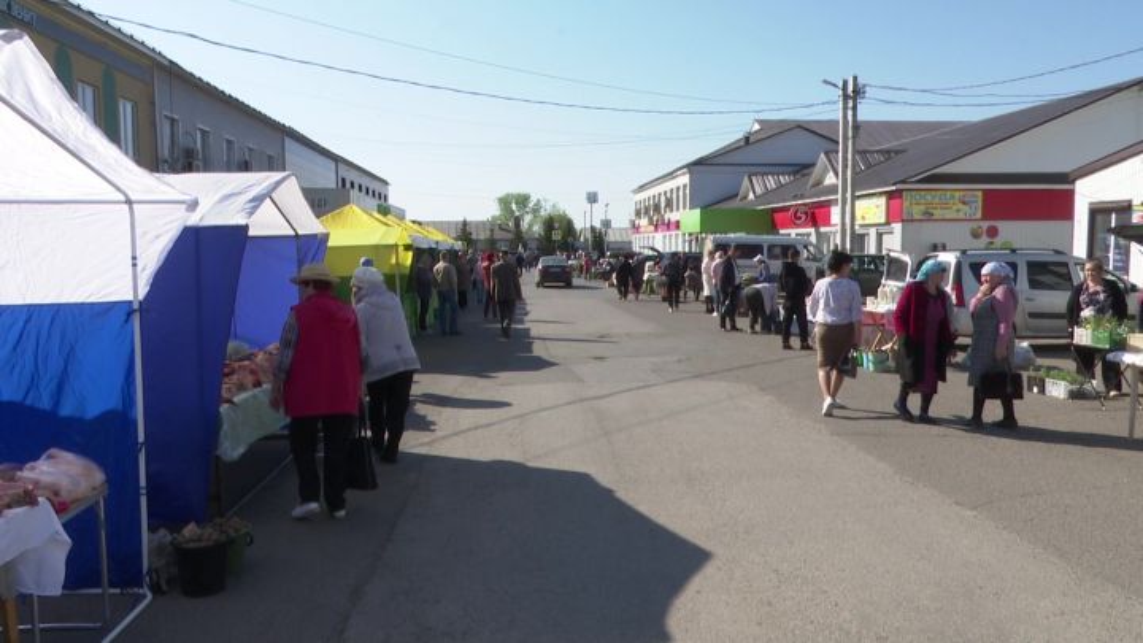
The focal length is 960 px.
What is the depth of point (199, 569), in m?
5.262
